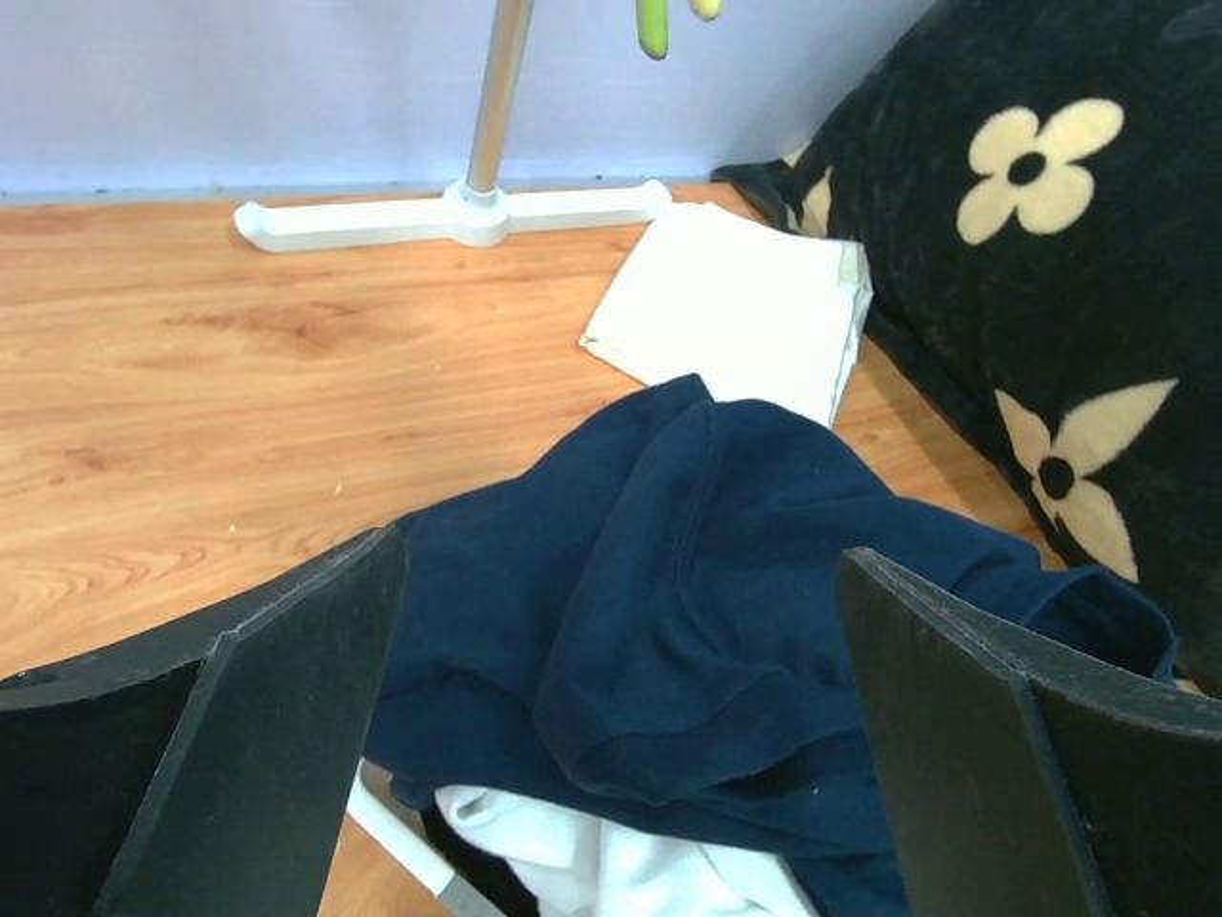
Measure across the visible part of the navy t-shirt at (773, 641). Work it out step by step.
Physical span: about 16.4 cm
Edges: (720, 842), (829, 432)
Span in pixels = sqrt((829 - 720)^2 + (842 - 432)^2) = 424 px
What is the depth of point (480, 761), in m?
0.25
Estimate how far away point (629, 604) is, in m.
0.24
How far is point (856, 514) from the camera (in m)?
0.29
